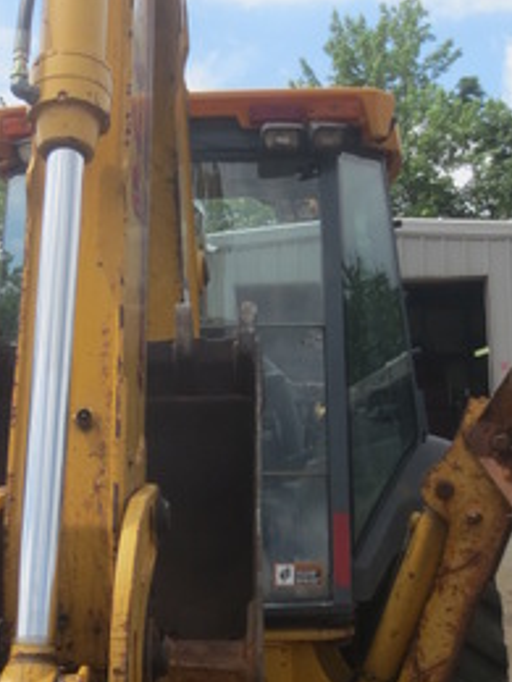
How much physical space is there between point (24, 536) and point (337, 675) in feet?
4.51

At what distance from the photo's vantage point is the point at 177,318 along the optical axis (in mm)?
3360

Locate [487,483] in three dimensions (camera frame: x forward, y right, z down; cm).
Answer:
(347, 62, 39)

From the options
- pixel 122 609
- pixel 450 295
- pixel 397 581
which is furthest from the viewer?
pixel 450 295

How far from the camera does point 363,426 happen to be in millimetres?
4109

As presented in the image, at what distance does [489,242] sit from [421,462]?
39.8ft

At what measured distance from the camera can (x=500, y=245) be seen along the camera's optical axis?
16240 millimetres

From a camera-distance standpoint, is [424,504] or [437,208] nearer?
[424,504]

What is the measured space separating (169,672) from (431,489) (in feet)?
3.41

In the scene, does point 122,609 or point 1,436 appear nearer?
point 122,609

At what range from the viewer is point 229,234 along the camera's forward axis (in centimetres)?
425

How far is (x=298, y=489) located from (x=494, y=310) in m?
12.5

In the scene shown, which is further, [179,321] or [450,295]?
[450,295]

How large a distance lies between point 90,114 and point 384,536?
5.67ft

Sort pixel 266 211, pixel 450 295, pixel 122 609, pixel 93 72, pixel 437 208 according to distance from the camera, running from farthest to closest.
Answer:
pixel 437 208 > pixel 450 295 > pixel 266 211 > pixel 93 72 > pixel 122 609

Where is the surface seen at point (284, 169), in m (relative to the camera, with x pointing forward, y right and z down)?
(4.21, 0.09, -0.57)

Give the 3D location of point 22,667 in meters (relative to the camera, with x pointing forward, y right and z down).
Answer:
(2.44, -0.45, 0.63)

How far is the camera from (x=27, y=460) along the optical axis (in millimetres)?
2702

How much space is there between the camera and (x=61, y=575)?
2668 millimetres

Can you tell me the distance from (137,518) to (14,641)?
0.36 meters

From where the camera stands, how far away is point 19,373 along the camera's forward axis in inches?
112

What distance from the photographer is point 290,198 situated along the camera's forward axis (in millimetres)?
4204

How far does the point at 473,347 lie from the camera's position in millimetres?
17365
